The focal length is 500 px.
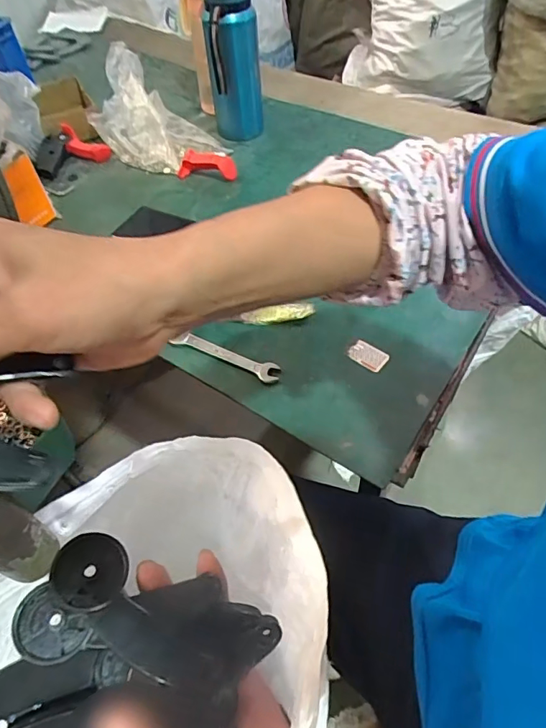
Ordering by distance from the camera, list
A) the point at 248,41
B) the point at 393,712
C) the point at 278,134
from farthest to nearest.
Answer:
the point at 278,134 > the point at 248,41 > the point at 393,712

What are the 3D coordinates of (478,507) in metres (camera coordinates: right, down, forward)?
(0.487, 0.342, 1.183)

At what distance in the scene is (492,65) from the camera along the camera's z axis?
51.25 inches

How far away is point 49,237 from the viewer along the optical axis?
0.200m

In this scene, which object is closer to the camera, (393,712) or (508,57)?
(393,712)

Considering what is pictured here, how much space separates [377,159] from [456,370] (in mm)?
314

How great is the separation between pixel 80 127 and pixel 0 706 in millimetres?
700

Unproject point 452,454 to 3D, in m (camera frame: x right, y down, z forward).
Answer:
(0.458, 0.229, 1.266)

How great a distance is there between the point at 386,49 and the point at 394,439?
1.164 m

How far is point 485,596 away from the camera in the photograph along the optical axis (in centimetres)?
36.0

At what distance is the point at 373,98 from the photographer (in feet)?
2.853

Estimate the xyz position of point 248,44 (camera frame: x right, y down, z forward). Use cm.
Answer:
(-3.3, -42.2, 65.7)

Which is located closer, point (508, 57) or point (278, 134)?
point (278, 134)

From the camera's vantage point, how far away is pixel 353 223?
0.267 m

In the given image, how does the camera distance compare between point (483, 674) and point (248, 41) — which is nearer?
point (483, 674)

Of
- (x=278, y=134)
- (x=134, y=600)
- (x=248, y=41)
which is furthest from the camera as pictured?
(x=278, y=134)

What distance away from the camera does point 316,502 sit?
0.559m

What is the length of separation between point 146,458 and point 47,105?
1.910 ft

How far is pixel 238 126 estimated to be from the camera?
29.54 inches

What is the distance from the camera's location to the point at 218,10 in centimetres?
59.6

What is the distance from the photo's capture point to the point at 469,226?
280mm

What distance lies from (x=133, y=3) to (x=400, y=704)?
4.173 feet

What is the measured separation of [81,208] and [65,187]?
1.53 inches
